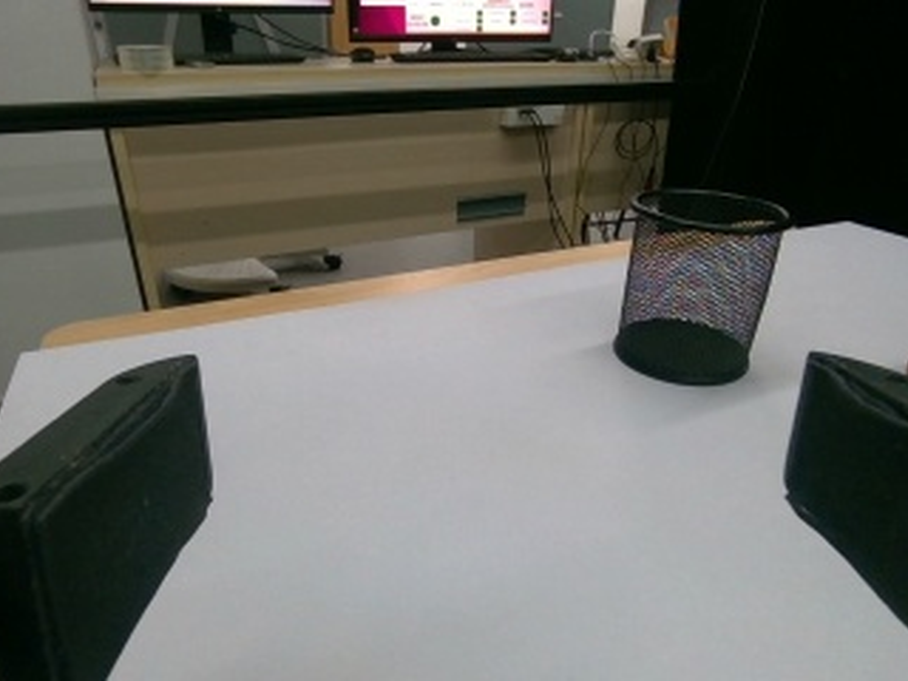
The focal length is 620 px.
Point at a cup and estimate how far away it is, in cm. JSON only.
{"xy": [705, 234], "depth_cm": 32.8}
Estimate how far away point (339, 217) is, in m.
1.54
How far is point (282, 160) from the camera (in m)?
1.42
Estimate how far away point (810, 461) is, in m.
0.09
